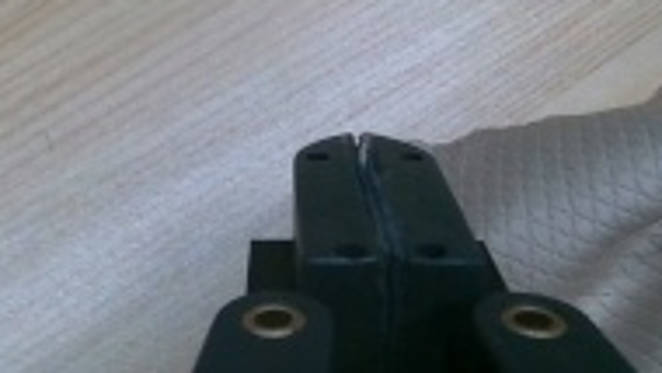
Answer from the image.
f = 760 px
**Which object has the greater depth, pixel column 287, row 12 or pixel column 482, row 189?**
pixel column 287, row 12

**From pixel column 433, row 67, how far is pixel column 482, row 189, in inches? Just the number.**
1.6

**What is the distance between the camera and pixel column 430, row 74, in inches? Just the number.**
5.8

